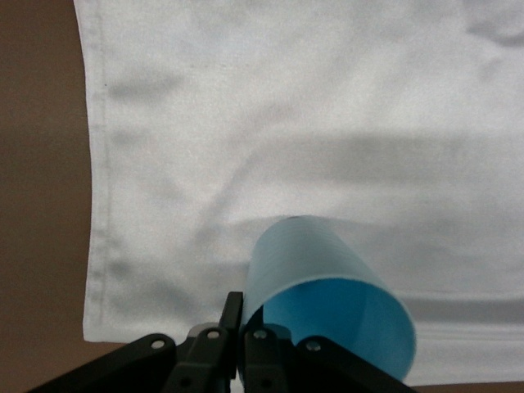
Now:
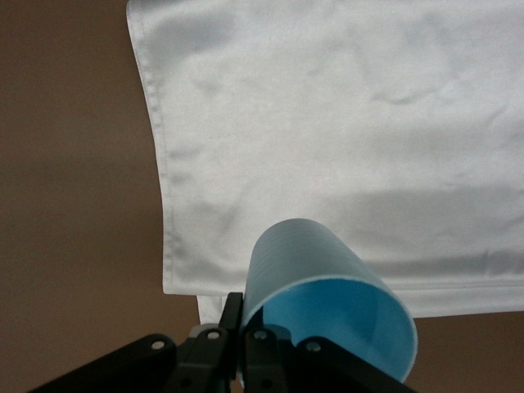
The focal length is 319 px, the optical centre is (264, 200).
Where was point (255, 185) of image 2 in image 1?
[262, 159]
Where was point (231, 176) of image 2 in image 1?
[220, 139]
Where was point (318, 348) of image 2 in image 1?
on the gripper
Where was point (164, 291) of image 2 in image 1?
[86, 338]
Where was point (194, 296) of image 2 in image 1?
hidden
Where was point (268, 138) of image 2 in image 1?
[291, 79]
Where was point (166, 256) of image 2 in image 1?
[93, 275]
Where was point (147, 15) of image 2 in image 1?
out of view
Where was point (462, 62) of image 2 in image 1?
out of view
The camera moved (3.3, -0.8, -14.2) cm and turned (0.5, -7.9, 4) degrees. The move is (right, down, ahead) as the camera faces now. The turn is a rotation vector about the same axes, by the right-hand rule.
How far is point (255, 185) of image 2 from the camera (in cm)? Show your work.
In image 1: (262, 159)
Lens distortion: small
Without the rotation = (262, 159) rotated by (-0.5, 7.9, -4) degrees = (303, 160)
Parallax in x = 303 - 255 = 48 px
Pixels from centre = 303 - 264 = 39 px
Depth = (focal length * move right - pixels from centre * move ahead) / parallax = (319 * 3.3 - 39 * (-14.2)) / 48 = (1052.7 - (-553.8)) / 48 = 1606.5 / 48 = 33.5 cm
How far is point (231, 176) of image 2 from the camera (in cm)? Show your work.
In image 1: (220, 139)
Lens distortion: small
Without the rotation = (220, 139) rotated by (-0.5, 7.9, -4) degrees = (260, 144)
Parallax in y = 144 - 176 = -32 px
Pixels from centre = 144 - 200 = -56 px
Depth = (focal length * move down - pixels from centre * move ahead) / parallax = (319 * (-0.8) - (-56) * (-14.2)) / (-32) = (-255.2 - 795.2) / (-32) = -1050.4 / (-32) = 32.8 cm
